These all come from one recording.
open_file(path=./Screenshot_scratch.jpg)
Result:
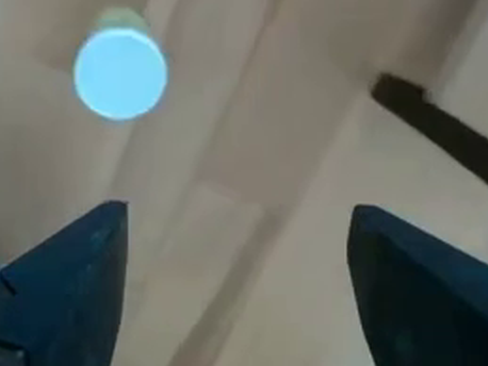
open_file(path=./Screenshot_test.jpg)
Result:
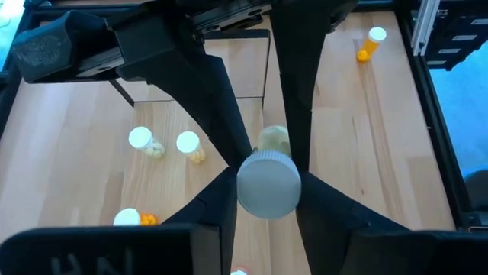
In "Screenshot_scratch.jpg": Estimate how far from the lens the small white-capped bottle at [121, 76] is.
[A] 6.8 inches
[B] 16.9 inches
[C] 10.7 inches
A

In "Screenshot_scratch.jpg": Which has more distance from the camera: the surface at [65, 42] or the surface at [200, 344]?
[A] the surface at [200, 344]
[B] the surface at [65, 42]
A

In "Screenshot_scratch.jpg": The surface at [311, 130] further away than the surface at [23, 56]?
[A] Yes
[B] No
A

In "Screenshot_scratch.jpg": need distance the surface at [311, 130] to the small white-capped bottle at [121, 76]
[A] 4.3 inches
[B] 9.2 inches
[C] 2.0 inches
A

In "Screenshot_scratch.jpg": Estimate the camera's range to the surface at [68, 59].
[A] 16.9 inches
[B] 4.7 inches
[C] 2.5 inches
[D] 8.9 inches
D

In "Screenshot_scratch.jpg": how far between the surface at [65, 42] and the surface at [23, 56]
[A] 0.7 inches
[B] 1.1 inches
A

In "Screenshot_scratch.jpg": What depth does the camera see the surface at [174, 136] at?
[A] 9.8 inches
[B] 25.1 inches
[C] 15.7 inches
A

